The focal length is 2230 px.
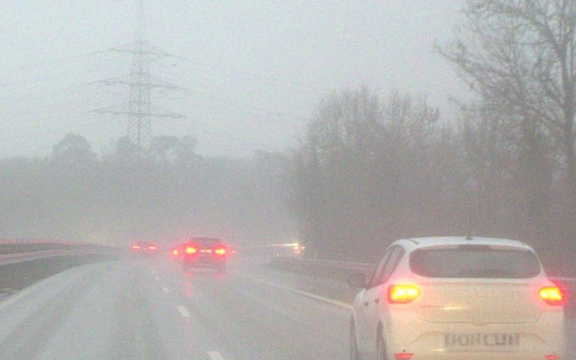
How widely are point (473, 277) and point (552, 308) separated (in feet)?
2.41

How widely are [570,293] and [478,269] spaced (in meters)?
0.83

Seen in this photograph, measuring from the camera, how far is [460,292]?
19.5 metres

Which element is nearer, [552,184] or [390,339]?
[552,184]

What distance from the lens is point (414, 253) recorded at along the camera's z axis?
19625 millimetres

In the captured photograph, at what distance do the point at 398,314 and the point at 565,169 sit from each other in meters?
1.92

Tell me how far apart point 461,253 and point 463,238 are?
0.23 meters

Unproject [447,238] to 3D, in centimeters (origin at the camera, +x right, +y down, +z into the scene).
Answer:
(140, 51, 1968)

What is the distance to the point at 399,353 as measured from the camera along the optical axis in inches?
771

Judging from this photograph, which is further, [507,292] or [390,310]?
[390,310]

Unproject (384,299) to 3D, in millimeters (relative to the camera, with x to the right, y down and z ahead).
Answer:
(851, 1047, 19656)

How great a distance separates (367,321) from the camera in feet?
64.1

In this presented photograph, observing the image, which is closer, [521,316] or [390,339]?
[521,316]

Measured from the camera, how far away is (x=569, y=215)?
19.5 meters

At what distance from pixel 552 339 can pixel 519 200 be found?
1.24 metres

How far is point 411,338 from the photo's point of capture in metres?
19.6

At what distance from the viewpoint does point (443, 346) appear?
19435mm

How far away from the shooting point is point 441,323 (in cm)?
1949

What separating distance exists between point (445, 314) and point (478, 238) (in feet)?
2.92

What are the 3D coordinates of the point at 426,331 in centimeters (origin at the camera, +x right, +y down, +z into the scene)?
(122, 131, 1952)

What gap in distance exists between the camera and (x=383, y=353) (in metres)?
19.6
